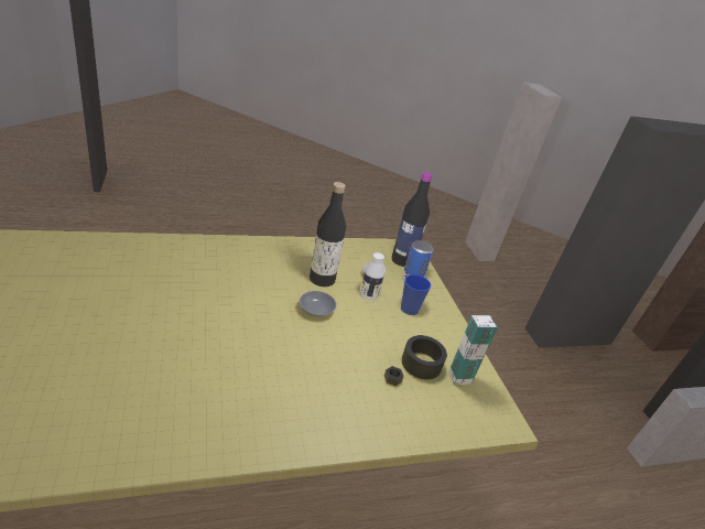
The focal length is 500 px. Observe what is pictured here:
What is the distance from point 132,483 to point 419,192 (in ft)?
3.307

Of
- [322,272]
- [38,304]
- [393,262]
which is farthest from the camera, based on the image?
[393,262]

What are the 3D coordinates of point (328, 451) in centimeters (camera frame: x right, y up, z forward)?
(-4.7, -36.7, 98.8)

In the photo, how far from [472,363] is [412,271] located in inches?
15.30

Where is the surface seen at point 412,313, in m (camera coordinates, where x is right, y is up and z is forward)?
(0.164, -0.134, 1.376)

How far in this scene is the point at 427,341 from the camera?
4.070 ft

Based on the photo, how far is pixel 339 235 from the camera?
1.327 meters

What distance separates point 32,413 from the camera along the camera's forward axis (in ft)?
3.087

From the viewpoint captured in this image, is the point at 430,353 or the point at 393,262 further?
the point at 393,262

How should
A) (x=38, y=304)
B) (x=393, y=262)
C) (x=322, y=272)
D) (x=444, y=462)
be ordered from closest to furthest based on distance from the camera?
(x=38, y=304), (x=322, y=272), (x=393, y=262), (x=444, y=462)

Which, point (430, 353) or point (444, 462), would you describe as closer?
point (430, 353)

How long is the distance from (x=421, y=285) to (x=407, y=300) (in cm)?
6.5

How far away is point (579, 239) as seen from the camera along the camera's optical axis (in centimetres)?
242.5

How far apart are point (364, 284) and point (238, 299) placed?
1.112 ft

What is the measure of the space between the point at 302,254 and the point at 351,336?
14.56 inches

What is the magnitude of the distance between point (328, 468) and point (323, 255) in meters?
0.571

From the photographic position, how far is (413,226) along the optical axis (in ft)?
4.884

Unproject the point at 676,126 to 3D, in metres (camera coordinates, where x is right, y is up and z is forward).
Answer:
(1.379, 0.588, 2.136)

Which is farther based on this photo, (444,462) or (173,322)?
(444,462)

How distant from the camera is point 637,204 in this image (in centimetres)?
224.6

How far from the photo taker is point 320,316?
128.9 centimetres

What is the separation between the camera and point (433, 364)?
3.842ft

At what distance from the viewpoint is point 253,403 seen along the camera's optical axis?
1048mm
